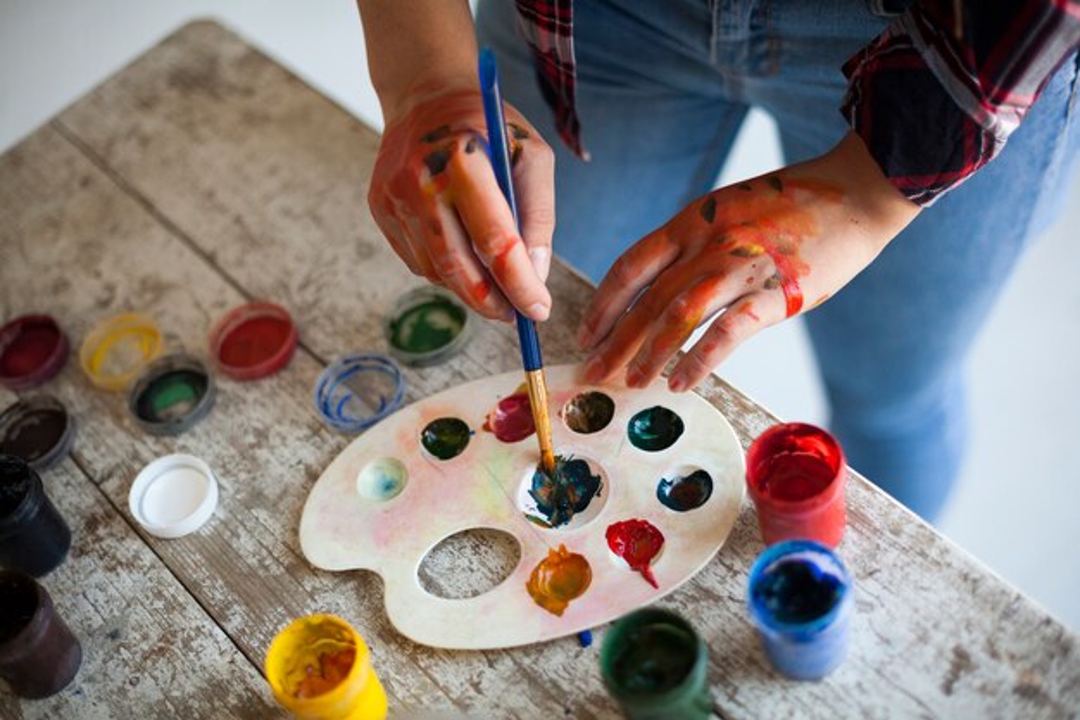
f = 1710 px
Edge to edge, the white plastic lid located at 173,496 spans 0.045 m.
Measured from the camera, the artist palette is 0.828 m away.
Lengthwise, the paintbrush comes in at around 0.195 m.
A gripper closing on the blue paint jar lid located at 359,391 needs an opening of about 0.049 m.
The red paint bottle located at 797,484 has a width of 0.044 m.
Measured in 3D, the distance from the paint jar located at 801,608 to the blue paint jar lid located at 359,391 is 0.279 m.
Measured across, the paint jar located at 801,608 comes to 0.044 m.
